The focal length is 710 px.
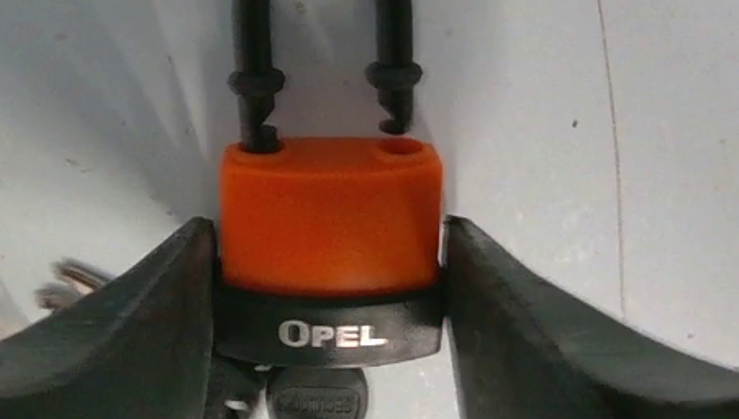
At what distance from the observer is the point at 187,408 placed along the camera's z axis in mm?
118

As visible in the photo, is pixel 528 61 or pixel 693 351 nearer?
pixel 528 61

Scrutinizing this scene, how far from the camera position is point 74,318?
92mm

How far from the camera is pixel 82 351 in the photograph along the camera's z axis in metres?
0.080

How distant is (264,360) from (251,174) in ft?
0.125

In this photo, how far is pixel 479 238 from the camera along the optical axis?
133 mm

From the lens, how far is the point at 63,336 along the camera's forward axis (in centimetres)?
8.5

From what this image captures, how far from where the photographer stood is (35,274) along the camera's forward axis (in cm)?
15.2

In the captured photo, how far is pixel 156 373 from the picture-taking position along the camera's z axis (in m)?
0.097

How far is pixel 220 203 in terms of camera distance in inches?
5.82

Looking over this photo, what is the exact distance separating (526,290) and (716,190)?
7.6 centimetres

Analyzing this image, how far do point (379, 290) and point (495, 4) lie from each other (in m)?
0.059

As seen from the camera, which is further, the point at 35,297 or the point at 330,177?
the point at 35,297

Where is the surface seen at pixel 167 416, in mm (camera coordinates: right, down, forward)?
(-30, 30, 104)

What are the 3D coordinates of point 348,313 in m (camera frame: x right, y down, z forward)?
(-0.004, 0.020, 0.136)

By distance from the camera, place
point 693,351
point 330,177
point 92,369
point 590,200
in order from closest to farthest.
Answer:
point 92,369
point 330,177
point 590,200
point 693,351

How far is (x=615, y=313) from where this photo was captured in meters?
0.172

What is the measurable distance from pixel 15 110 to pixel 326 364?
3.09 inches

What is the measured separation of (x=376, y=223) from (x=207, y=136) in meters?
0.039

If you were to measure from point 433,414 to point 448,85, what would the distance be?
89 mm

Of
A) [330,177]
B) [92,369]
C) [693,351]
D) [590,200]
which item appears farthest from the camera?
[693,351]

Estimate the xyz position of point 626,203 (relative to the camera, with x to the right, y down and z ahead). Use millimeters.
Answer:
(56, -2, 157)
